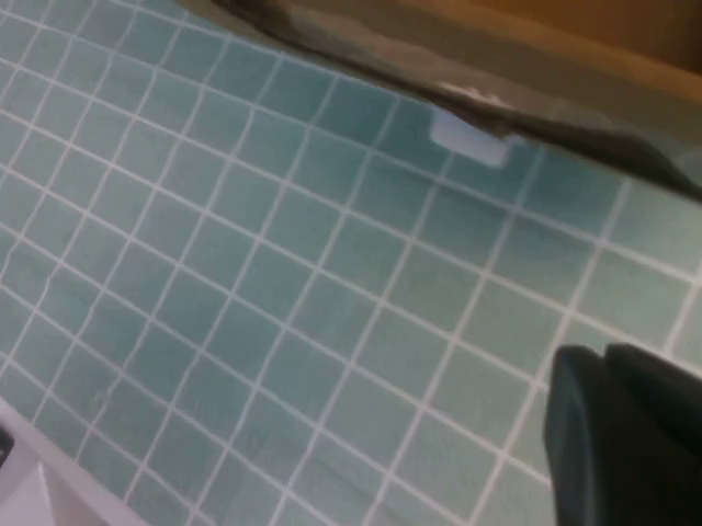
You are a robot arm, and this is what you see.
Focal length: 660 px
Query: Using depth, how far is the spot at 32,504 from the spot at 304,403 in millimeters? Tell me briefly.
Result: Measured point to point, the spot at 32,504 and the spot at 304,403 are 203 mm apart.
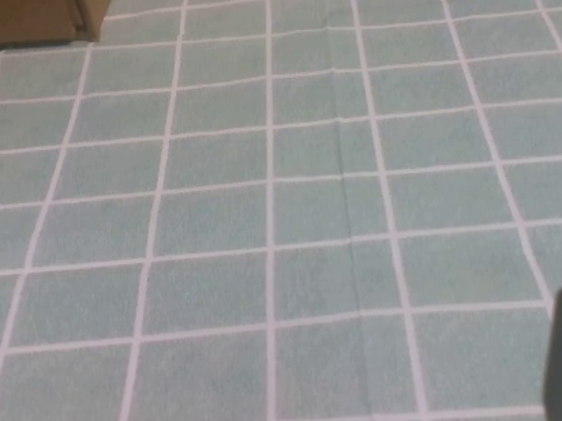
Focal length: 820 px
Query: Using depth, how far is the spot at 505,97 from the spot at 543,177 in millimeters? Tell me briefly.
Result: Measured point to point, the spot at 505,97 and the spot at 543,177 are 60 mm apart.
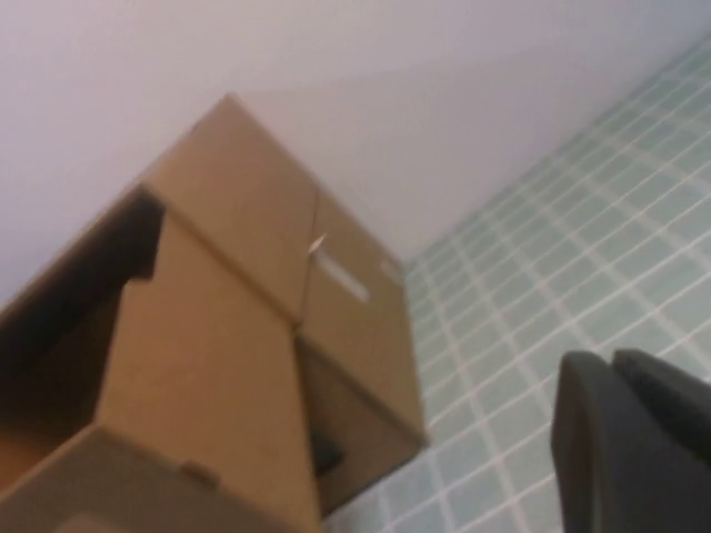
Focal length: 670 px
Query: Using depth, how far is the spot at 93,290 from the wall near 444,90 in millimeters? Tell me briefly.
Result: Measured point to point, the spot at 93,290 and the wall near 444,90 are 430 mm apart.
